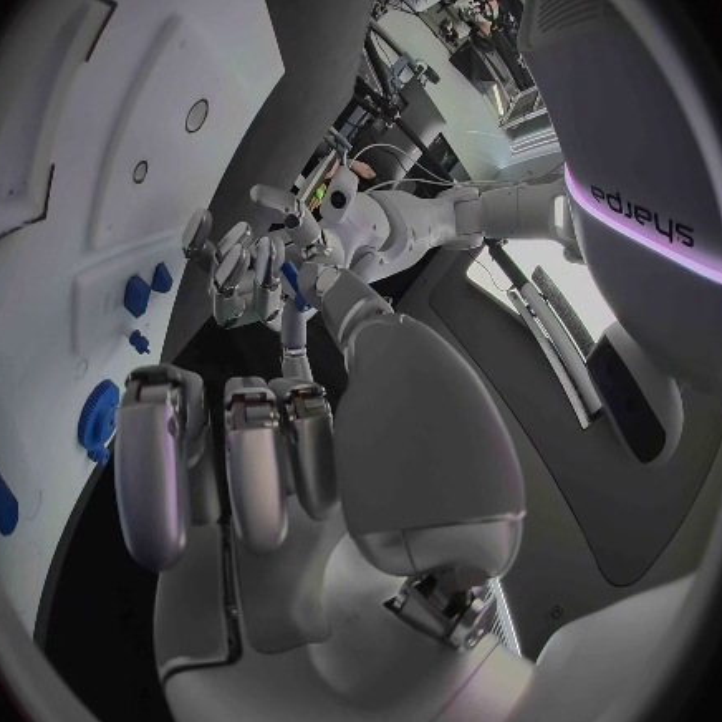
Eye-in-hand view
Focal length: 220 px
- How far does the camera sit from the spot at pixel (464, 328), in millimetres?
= 2136
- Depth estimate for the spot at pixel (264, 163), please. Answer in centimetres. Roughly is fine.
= 26
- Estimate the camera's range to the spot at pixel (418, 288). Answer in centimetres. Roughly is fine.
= 283
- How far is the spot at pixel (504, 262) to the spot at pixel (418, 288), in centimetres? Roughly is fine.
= 229
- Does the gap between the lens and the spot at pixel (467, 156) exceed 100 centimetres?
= Yes
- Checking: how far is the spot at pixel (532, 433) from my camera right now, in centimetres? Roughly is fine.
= 136
